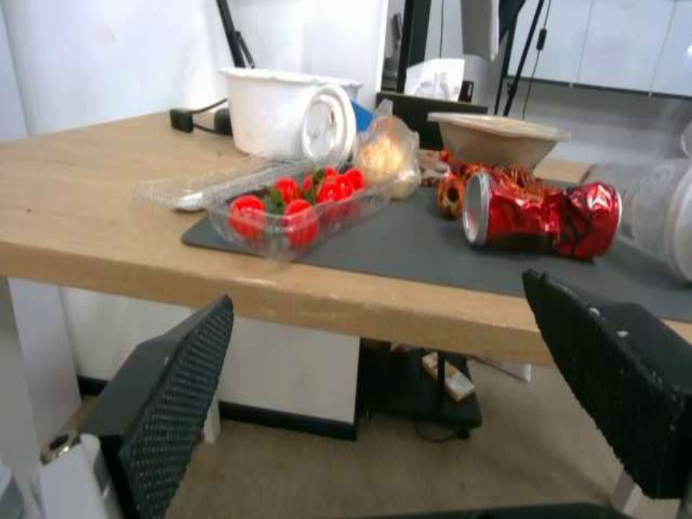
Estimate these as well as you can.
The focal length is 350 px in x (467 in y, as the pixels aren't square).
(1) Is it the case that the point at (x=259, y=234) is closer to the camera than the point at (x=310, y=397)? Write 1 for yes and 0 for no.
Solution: 1
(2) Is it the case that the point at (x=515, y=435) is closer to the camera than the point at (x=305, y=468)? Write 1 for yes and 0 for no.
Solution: 0
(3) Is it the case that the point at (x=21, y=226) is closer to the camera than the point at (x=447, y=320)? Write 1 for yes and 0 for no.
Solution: 0
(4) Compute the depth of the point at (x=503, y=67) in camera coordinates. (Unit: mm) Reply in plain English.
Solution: I'd say 2256 mm.
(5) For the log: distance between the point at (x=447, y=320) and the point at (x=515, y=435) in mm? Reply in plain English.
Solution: I'd say 1163 mm.
